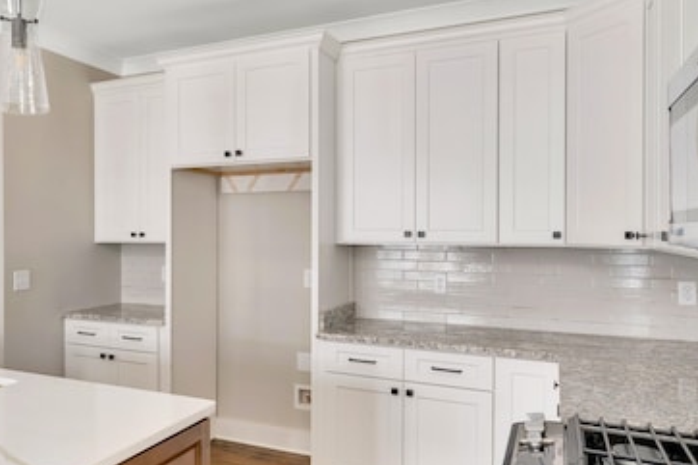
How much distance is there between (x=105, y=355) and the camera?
3.66 m

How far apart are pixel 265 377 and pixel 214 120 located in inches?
68.6

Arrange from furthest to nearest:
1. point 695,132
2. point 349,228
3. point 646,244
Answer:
point 349,228 > point 646,244 > point 695,132

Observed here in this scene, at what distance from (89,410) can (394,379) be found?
1701 mm

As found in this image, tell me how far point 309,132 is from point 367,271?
0.96 meters

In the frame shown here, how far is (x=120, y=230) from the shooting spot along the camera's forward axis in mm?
3931

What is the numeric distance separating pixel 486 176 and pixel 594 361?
1034mm

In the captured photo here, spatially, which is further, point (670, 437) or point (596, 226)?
point (596, 226)

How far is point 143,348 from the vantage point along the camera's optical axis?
11.7 ft

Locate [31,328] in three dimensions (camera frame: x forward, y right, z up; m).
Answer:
(3.46, -1.99, -0.60)

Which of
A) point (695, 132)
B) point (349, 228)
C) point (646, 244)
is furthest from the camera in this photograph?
point (349, 228)

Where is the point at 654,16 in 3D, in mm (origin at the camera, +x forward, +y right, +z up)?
(2587, 1166, 840)

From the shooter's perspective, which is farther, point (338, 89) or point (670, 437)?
point (338, 89)

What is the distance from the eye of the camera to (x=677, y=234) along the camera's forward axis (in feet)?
5.28

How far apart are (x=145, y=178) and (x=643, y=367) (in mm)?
2964

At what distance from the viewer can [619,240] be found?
9.64 ft

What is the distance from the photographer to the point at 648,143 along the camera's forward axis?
2.77 meters

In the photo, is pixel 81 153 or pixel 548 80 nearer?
pixel 548 80

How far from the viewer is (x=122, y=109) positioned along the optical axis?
3.90 metres

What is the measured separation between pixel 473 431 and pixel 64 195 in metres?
2.85

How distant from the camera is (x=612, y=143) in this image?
9.72ft

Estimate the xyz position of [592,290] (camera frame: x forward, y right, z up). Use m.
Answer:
(3.33, 1.23, -0.31)

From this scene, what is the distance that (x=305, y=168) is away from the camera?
12.4ft
